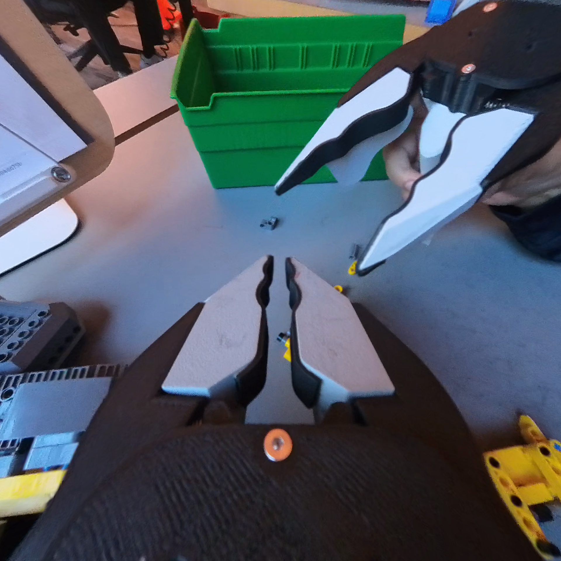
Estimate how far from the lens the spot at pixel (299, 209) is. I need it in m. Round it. 0.27 m
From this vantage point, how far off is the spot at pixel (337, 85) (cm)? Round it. 36 cm
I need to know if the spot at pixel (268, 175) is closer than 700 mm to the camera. Yes
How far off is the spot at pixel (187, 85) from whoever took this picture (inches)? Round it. 9 in
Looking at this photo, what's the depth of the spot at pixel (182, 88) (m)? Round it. 0.22 m
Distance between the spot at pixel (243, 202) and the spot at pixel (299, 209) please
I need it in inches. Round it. 3 in
